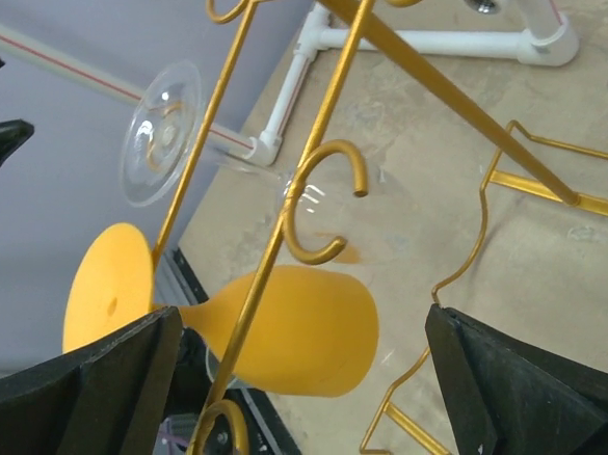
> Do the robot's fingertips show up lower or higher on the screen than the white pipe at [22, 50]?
lower
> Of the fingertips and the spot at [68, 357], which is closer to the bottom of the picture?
the spot at [68, 357]
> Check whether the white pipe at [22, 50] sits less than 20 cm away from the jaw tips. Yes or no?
no
